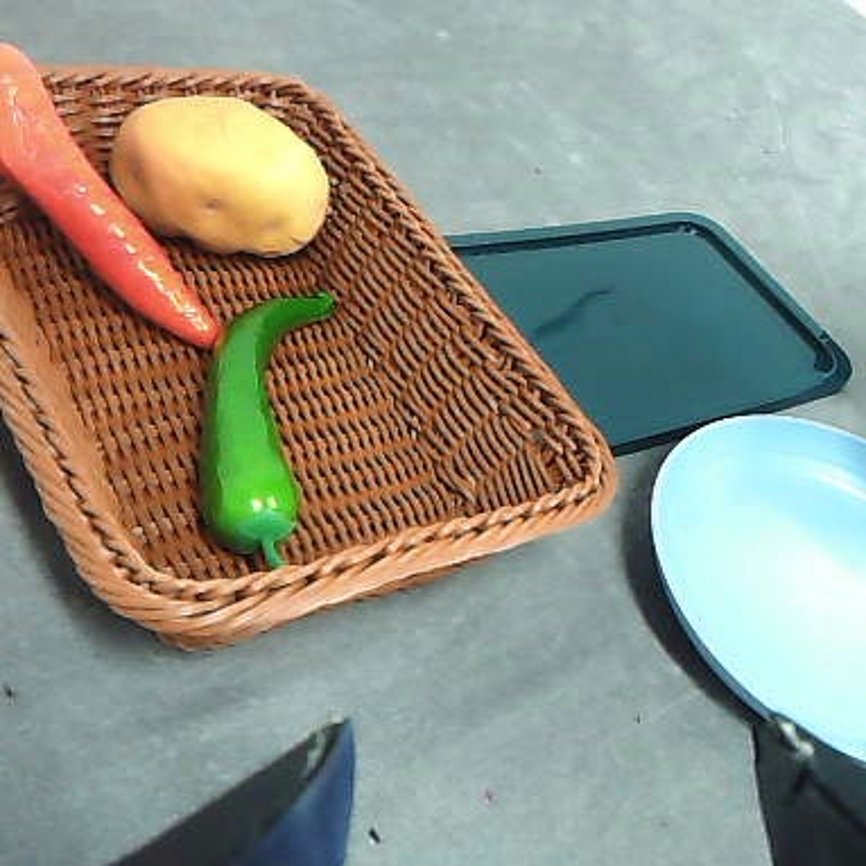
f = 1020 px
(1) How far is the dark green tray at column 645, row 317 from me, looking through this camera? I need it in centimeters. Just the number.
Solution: 57.4
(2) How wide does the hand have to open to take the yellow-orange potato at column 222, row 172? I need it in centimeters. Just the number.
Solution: 6.4
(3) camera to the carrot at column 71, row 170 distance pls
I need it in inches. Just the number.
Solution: 15.6
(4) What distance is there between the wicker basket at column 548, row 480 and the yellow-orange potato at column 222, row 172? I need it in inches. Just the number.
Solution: 7.5
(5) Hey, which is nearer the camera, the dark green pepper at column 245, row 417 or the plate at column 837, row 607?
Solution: dark green pepper
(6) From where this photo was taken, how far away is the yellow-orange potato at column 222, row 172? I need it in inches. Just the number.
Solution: 16.9
